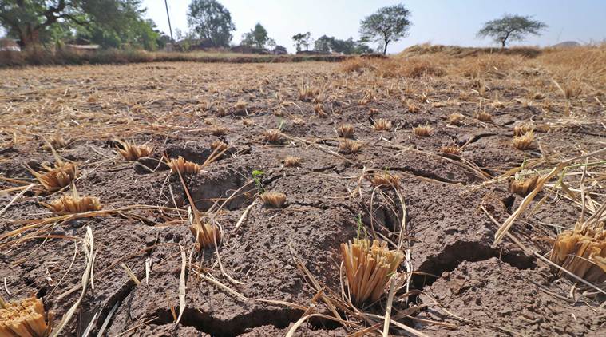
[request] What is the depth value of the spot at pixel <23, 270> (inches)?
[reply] around 19.9 inches
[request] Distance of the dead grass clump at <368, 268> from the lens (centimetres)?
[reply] around 49.3 centimetres
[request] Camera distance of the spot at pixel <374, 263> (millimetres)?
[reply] around 492 millimetres
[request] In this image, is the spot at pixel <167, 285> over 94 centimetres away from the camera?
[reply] no
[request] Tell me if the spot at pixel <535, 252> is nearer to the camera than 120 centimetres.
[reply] yes
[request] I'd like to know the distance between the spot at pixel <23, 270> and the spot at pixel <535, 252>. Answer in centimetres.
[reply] around 78.1 centimetres
